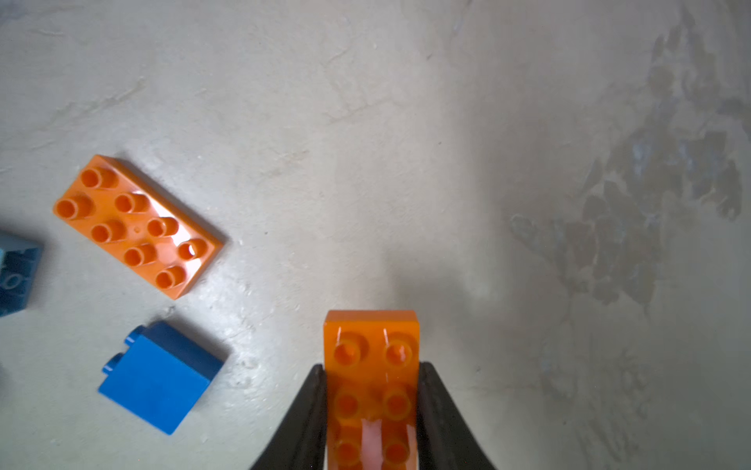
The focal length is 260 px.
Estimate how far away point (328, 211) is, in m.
0.145
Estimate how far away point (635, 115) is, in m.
0.167
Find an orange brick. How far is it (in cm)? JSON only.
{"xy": [108, 204], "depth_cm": 12.1}
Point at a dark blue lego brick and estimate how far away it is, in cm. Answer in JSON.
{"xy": [157, 380], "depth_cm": 12.5}
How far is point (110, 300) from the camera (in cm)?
13.3
